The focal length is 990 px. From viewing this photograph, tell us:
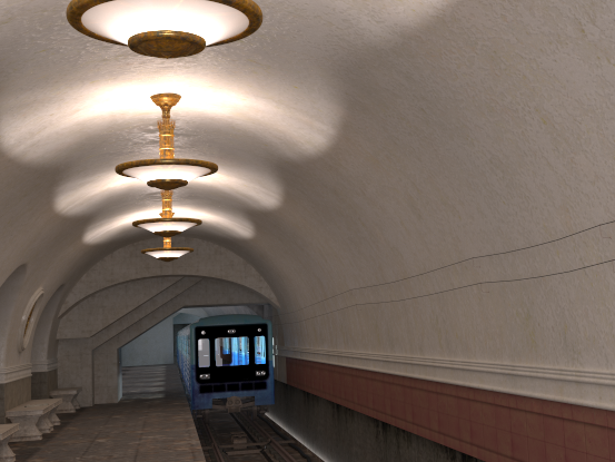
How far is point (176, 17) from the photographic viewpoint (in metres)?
4.95

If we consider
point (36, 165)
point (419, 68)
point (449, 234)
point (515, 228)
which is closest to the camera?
point (419, 68)

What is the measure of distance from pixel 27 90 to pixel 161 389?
78.9ft

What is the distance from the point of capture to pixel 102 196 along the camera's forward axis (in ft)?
51.1

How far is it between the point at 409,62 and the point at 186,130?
205 inches

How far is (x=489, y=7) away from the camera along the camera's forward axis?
18.3ft

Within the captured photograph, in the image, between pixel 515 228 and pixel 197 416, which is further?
pixel 197 416

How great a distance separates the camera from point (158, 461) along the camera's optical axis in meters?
13.2

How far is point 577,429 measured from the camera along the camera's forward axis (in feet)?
23.3

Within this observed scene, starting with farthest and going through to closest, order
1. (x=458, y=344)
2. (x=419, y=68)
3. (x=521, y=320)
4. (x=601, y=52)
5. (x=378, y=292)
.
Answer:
(x=378, y=292) > (x=458, y=344) > (x=521, y=320) > (x=419, y=68) > (x=601, y=52)

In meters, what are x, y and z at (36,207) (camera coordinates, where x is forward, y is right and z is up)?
(13.35, -3.57, 0.32)

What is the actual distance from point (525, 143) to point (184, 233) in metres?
17.4

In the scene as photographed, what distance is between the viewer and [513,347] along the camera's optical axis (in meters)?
8.36

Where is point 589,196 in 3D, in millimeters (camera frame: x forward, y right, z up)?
(6154, 1795, 218)

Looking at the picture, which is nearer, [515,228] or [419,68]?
[419,68]

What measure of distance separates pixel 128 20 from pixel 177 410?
18.1 m

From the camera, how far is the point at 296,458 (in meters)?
20.8

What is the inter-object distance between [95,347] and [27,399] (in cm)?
560

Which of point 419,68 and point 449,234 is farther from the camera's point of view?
point 449,234

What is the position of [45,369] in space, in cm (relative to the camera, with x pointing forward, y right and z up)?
(2300, -591, -311)

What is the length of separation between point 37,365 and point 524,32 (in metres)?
19.4

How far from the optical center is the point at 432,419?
11173mm

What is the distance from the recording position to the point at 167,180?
385 inches
